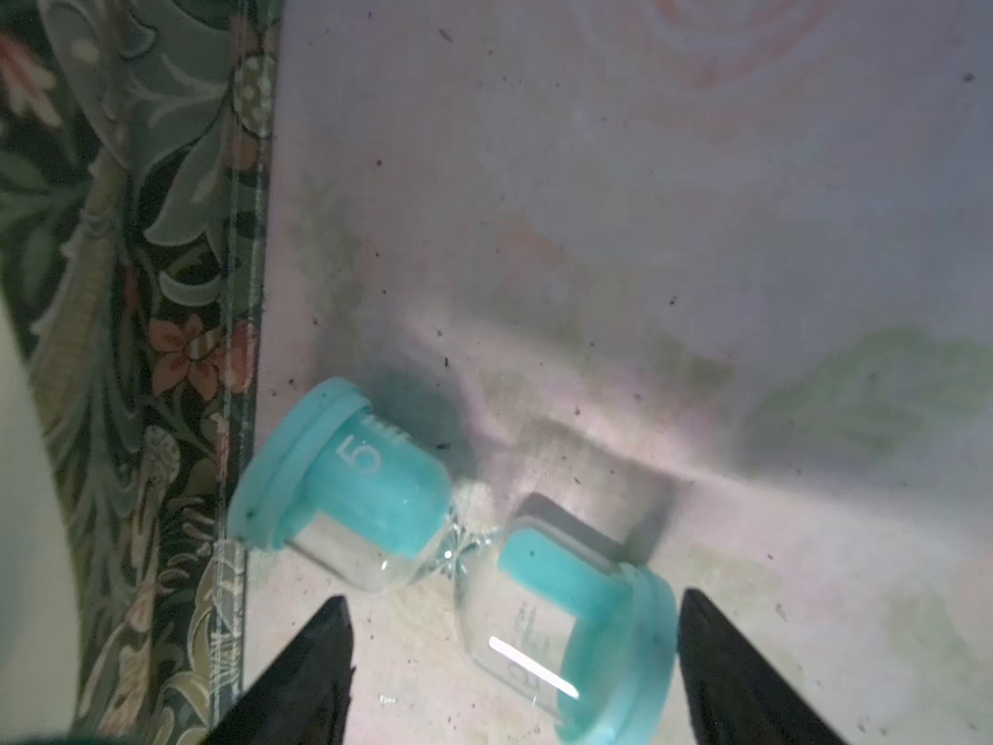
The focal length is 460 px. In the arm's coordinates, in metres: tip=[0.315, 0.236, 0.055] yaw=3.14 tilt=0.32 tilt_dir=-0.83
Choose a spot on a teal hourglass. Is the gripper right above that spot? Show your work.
Teal hourglass: pixel (407, 513)
Spot straight below the gripper: (532, 499)
Offset right in the picture: about -0.027 m
Offset up in the picture: about 0.007 m, after correcting for the viewing angle (in raw pixels, the point is below the landing spot)
Picture right, in the arm's axes = (cos(yaw), sin(yaw)) = (cos(3.14), sin(3.14)) = (-1.000, 0.002)
Picture up, in the arm's axes = (-sin(yaw), cos(yaw)) = (-0.002, -1.000)
Move = offset right * picture right + offset up * picture up = -0.027 * (-1.000, 0.002) + 0.007 * (-0.002, -1.000) = (0.027, -0.007) m
New position = tip + move = (0.315, 0.236) + (0.027, -0.007) = (0.342, 0.229) m
Length of the move = sqrt(0.027^2 + (-0.007)^2) = 0.028 m
Lined up (within 0.02 m)? 0.028 >= 0.02, so no
